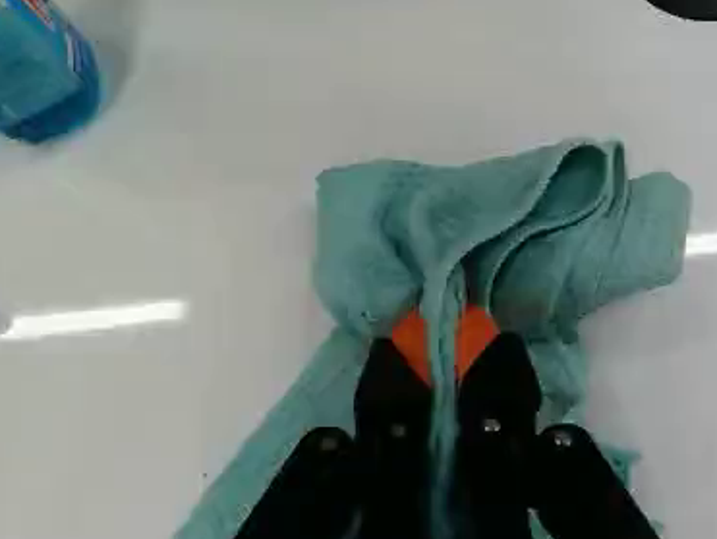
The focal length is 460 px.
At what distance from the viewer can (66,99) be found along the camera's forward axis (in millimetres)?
288

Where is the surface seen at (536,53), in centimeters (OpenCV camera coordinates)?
(11.5, -14.2, 27.8)

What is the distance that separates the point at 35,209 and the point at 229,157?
106 millimetres

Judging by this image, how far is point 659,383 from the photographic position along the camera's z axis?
190 mm

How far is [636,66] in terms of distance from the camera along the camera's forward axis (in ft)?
0.858

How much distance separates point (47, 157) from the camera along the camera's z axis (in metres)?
0.299

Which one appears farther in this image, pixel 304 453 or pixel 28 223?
pixel 28 223

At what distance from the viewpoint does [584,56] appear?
27.1 cm

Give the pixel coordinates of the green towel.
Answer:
[482, 217]

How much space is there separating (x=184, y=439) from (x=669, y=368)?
21.7cm

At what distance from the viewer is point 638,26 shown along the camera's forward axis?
0.901 ft

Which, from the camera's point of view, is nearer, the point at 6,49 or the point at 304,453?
the point at 304,453

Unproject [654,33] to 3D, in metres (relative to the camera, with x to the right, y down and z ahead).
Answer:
(0.196, -0.158, 0.270)

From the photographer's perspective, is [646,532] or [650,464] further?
[650,464]

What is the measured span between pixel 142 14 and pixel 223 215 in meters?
0.188

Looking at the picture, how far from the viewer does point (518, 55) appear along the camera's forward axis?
0.280m

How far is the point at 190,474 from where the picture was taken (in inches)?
8.35
